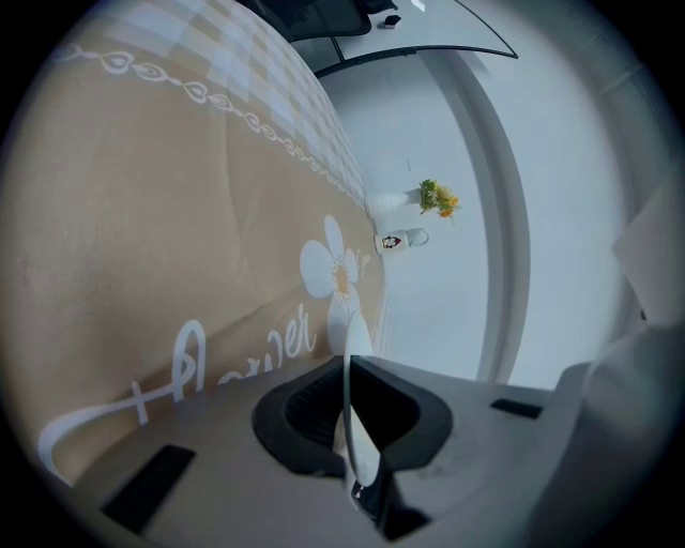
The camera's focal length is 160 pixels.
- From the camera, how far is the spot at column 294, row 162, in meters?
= 0.146
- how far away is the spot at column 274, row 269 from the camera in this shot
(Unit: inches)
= 4.2
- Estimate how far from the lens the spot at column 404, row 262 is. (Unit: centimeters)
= 74.0
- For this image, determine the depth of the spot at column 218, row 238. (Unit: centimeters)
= 6.9
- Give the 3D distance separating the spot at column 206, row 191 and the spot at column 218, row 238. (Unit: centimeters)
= 2.6
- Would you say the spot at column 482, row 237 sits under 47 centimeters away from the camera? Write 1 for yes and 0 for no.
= 0
